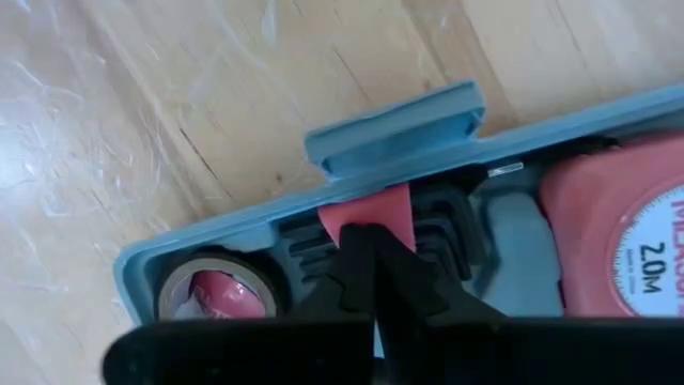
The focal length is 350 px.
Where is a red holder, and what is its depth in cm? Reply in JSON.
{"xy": [374, 206], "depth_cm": 10.4}
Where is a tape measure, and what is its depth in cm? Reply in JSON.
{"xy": [620, 246], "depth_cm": 8.9}
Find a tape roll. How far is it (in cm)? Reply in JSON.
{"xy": [208, 294], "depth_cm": 12.2}
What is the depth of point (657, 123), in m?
0.089
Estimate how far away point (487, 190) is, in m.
0.106
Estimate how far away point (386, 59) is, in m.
0.096
